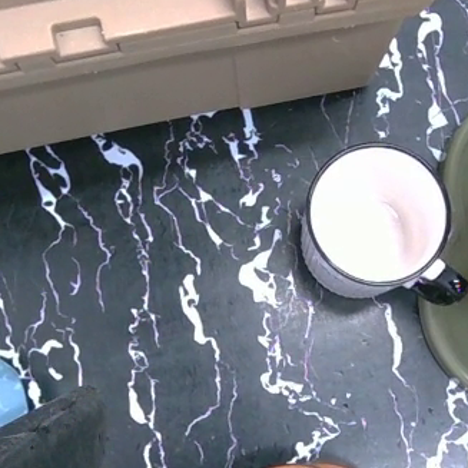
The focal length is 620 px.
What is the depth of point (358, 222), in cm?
37.5
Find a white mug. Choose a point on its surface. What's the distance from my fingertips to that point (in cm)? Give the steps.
Where the fingertips would meet: pixel (287, 396), depth ≈ 14.9 cm
White mug: pixel (378, 209), depth ≈ 37.6 cm
Ahead = object depth - fingertip depth = 37.6 - 14.9 = 22.7 cm
Right of the fingertips ≈ 5.1 cm
Down from the fingertips ≈ -8.6 cm
Total distance = √(ahead² + right² + down²) = √(22.7² + 5.1² + (-8.6)²) = 24.8 cm
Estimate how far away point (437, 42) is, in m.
0.485
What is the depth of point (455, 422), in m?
0.466
